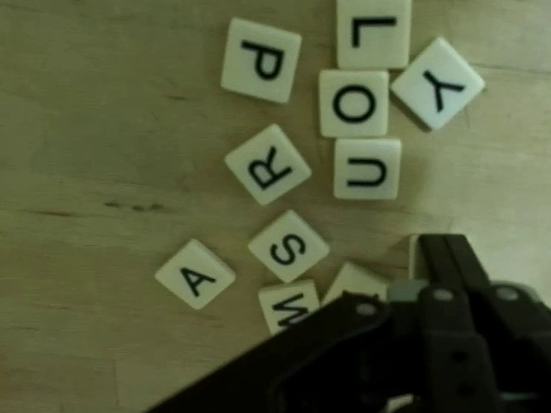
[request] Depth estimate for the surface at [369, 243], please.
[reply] About 6.7 inches.
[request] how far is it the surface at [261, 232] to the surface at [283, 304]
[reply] About 1.0 inches.
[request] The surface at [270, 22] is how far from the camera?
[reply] About 5.8 inches.
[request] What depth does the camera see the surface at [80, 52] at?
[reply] About 6.2 inches.
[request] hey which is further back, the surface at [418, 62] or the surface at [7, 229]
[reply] The surface at [7, 229].
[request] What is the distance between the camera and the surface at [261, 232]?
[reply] About 6.8 inches.
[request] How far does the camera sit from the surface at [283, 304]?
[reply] About 7.1 inches.
